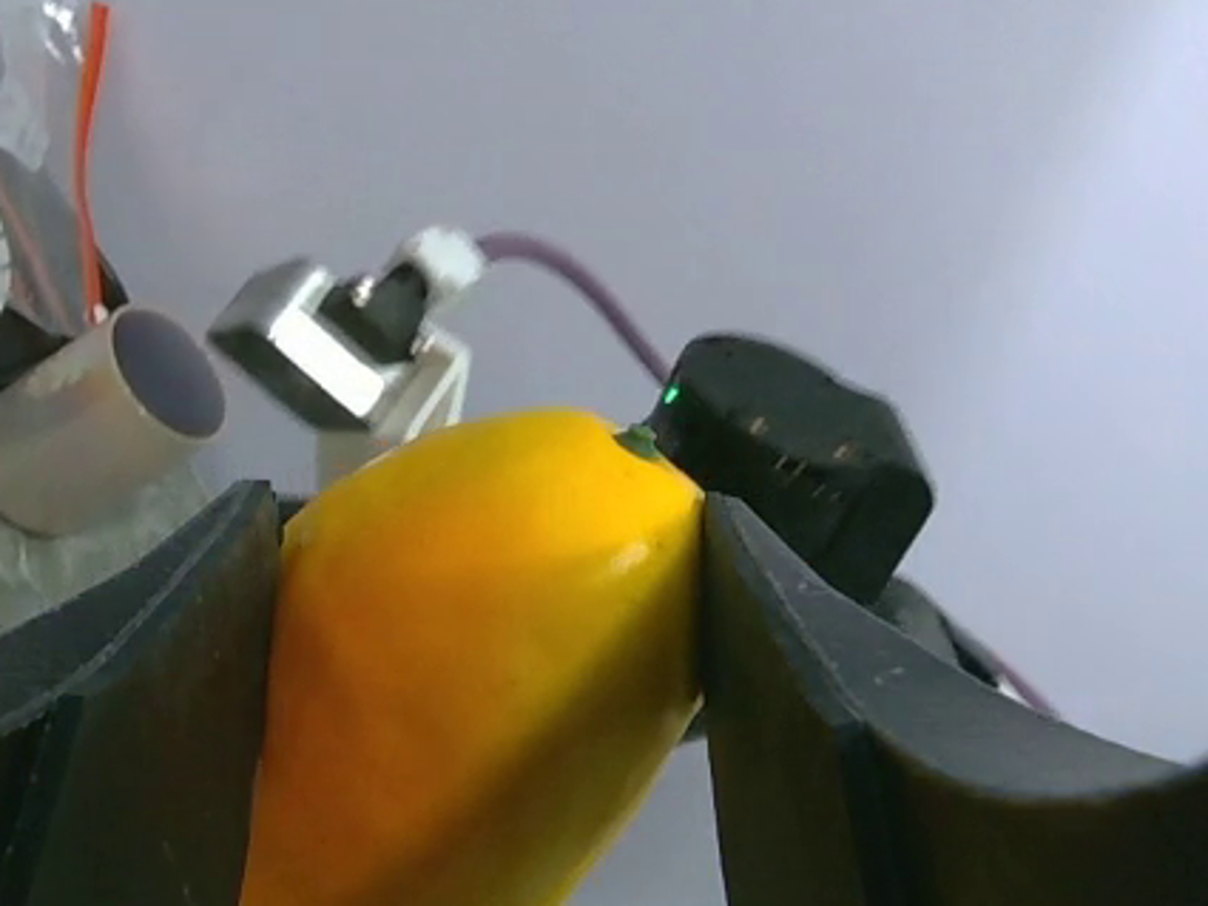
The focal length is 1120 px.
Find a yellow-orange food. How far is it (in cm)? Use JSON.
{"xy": [481, 654], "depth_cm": 12.3}
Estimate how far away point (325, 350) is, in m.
0.261
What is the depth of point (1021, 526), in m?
0.696
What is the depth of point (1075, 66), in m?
0.651
